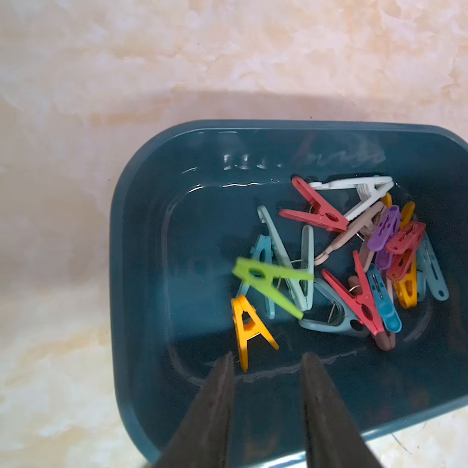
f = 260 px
Which edge of the blue clothespin at [386, 309], right or left as the camera sees it, should a person grab to hold it at the end nearest the gripper? Return JSON.
Answer:
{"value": "left"}
On a round trip from its current spot to the red clothespin at [327, 218] and back, does the gripper's return leg head left in the camera view? Return JSON.
Answer:
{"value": "yes"}
